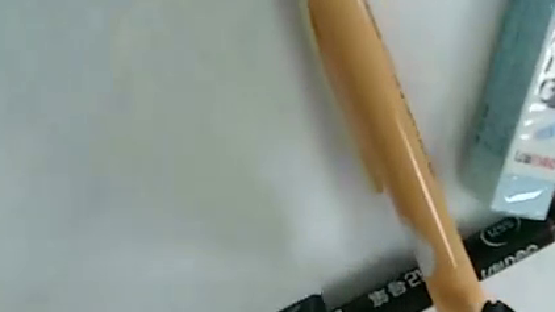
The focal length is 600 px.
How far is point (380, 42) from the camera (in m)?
0.144
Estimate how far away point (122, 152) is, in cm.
16.1
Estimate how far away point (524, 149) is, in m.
0.160
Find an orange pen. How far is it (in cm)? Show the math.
Position in the image: (349, 46)
Edges: (358, 145), (413, 122)
Apparent size = √((413 - 358)² + (145 - 122)²) = 60 px
True size ≈ 1.5 cm
Depth = focal length · true size / apparent size = 600 · 1.5 / 60 = 15.0 cm
